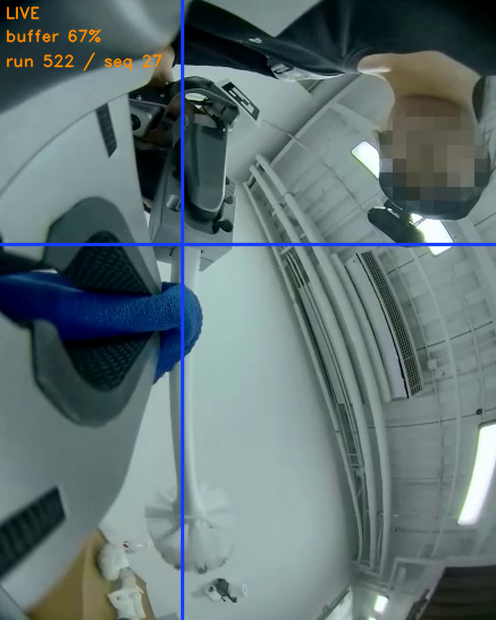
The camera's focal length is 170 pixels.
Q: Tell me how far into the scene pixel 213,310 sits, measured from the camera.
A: 1.20 m
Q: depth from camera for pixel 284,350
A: 1.45 m
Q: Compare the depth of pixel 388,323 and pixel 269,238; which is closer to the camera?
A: pixel 388,323
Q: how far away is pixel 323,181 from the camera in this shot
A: 1.70 m
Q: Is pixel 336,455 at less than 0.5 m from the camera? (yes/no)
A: no
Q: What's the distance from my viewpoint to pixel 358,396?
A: 1.23 m
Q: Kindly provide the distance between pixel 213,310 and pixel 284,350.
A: 0.71 m
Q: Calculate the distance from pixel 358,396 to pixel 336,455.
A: 0.77 m
